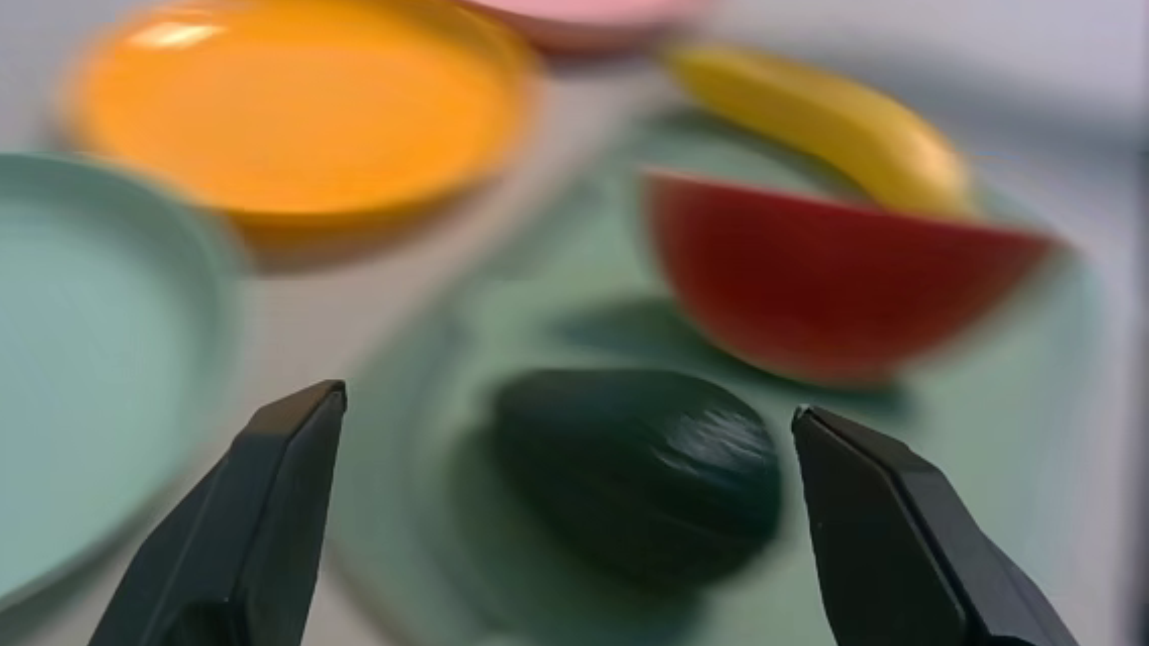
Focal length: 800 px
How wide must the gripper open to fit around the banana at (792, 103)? Around 3.7cm
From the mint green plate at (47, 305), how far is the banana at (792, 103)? Around 32.5cm
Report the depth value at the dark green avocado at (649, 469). Around 19.2cm
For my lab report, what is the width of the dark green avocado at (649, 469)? Around 7.0cm
